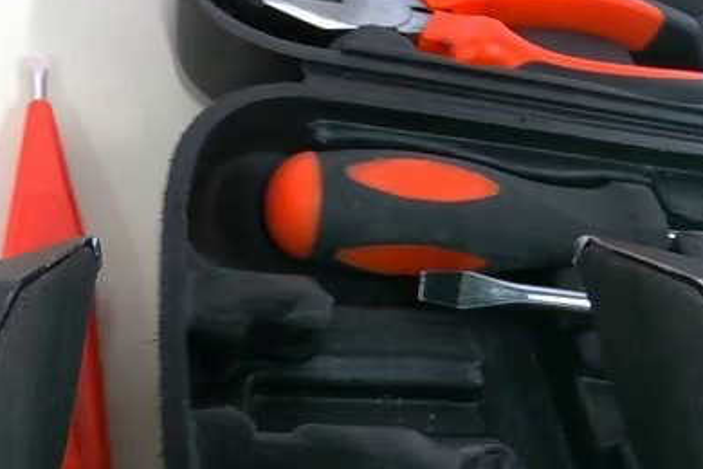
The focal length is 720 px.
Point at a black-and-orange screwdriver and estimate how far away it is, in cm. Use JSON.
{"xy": [393, 213], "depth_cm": 14.2}
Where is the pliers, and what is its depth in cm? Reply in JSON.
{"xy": [460, 11], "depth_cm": 19.1}
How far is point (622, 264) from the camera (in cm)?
9.3
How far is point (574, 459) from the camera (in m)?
0.134
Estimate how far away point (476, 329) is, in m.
0.144
